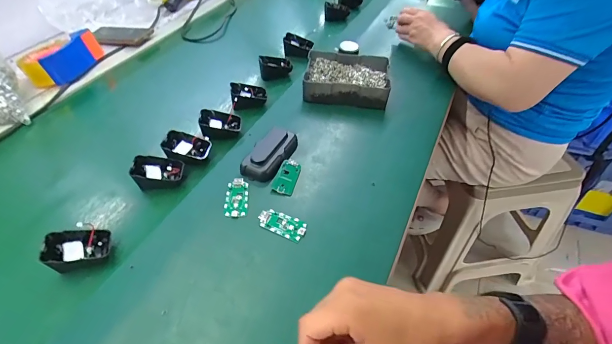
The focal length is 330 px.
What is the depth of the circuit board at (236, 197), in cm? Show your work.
Endpoints: (237, 177), (235, 217)
True size: about 5.7 cm
Size in the image = sqrt((237 - 235)^2 + (217 - 177)^2) = 40 px
Distance from the camera = focal length * true size / size in the image = 330 * 5.7 / 40 = 47.0 cm
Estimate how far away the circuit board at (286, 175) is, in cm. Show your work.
Endpoints: (292, 160), (279, 194)
True size: about 5.5 cm
Size in the image = sqrt((292 - 279)^2 + (194 - 160)^2) = 36 px
Distance from the camera = focal length * true size / size in the image = 330 * 5.5 / 36 = 50.4 cm
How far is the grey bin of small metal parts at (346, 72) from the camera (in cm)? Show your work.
Endpoints: (303, 77), (391, 86)
True size: about 17.2 cm
Size in the image = sqrt((391 - 303)^2 + (86 - 77)^2) = 88 px
Distance from the camera = focal length * true size / size in the image = 330 * 17.2 / 88 = 64.5 cm
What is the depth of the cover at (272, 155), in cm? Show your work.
Endpoints: (288, 131), (249, 179)
True size: about 9.6 cm
Size in the image = sqrt((288 - 249)^2 + (179 - 131)^2) = 62 px
Distance from the camera = focal length * true size / size in the image = 330 * 9.6 / 62 = 51.1 cm
